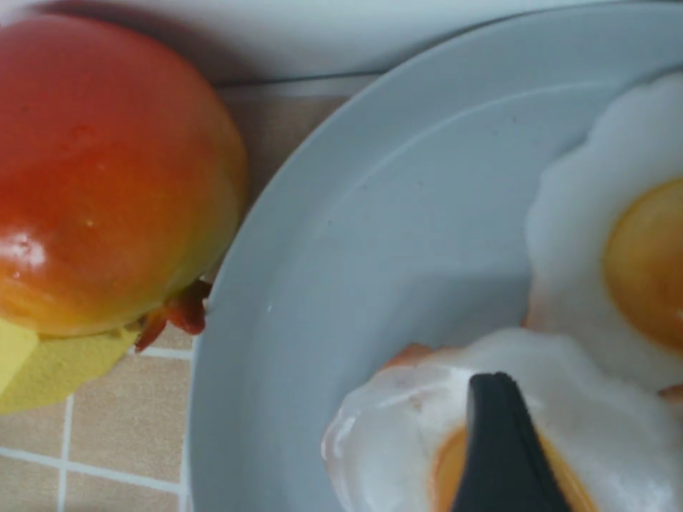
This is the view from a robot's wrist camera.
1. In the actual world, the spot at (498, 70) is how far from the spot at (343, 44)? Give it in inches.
approx. 1.5 inches
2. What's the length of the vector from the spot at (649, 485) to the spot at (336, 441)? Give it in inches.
approx. 2.9 inches
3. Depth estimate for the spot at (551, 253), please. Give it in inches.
approx. 5.7 inches
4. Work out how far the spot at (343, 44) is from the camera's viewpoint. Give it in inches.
approx. 6.3 inches
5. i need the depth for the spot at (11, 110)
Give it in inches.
approx. 5.3 inches
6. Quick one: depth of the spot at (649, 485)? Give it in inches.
approx. 4.5 inches
